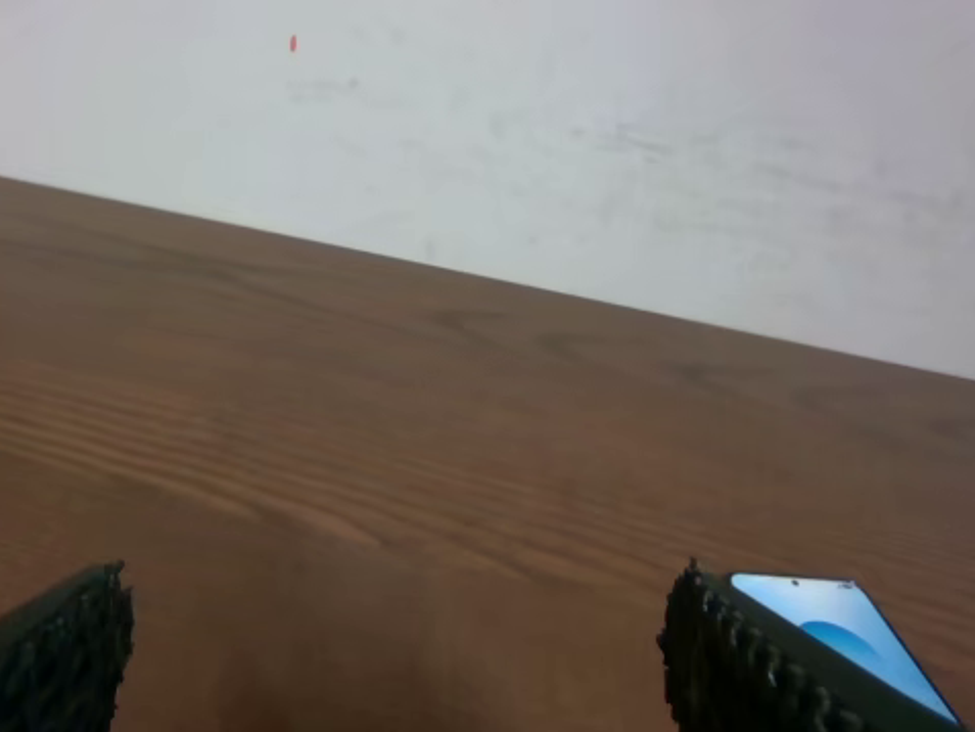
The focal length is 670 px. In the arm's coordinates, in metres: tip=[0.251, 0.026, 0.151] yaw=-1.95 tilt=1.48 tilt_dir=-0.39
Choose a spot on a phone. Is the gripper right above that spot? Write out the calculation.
Phone: pixel (828, 606)
Spot straight below the gripper: below the picture
Gap right in the picture ≈ 0.240 m
Gap up in the picture ≈ 0.154 m
Picture right, in the arm's axes = (cos(yaw), sin(yaw)) = (cos(-1.95), sin(-1.95)) = (-0.370, -0.929)
Picture up, in the arm's axes = (-sin(yaw), cos(yaw)) = (0.929, -0.370)
Move = gap right × picture right + gap up × picture up = 0.240 × (-0.370, -0.929) + 0.154 × (0.929, -0.370) = (0.054, -0.280) m
Goal = tip + move = (0.251, 0.026) + (0.054, -0.280) = (0.305, -0.254) m
Distance to move = √(0.054² + (-0.280)²) = 0.285 m
Lined up (within 0.02 m)? 0.285 ≥ 0.02, so no
